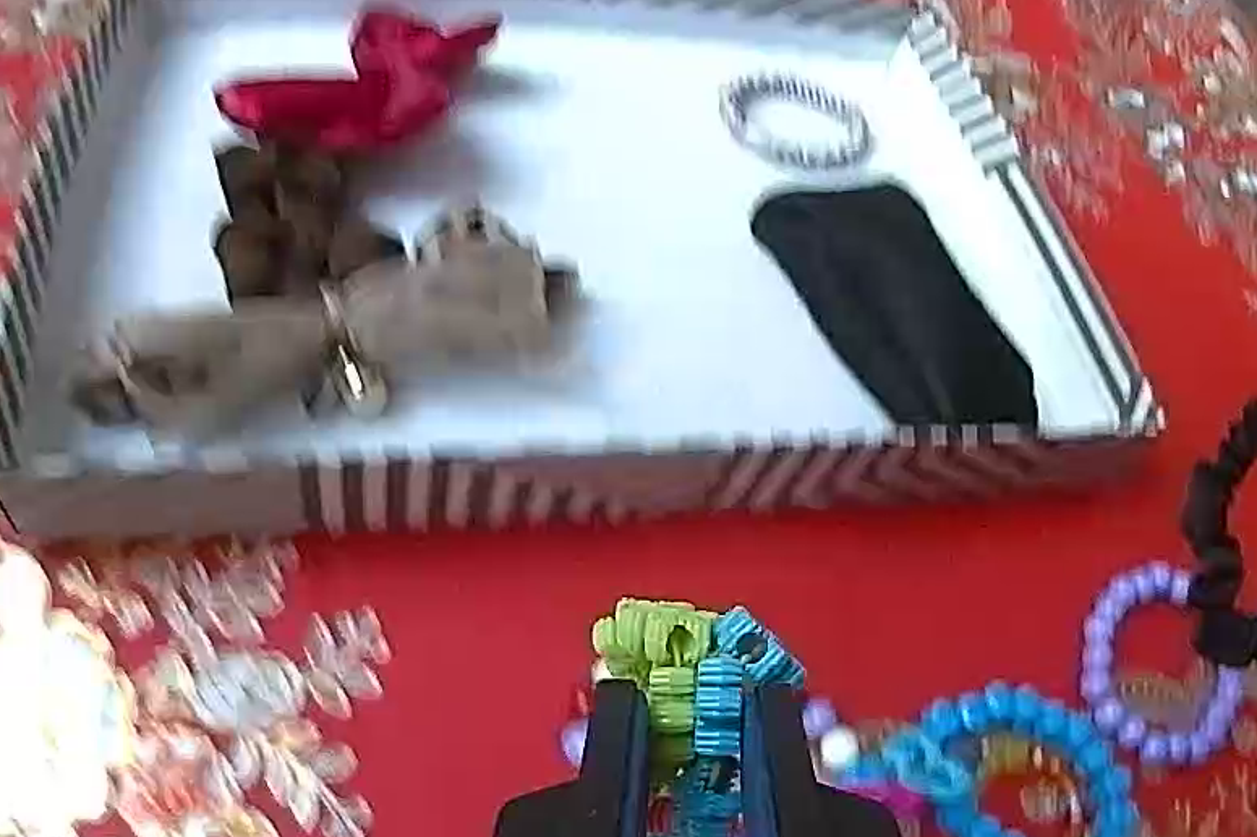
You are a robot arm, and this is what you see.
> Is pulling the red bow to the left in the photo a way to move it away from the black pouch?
yes
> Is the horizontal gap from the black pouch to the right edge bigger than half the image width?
no
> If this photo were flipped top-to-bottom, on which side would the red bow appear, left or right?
left
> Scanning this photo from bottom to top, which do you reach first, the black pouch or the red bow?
the black pouch
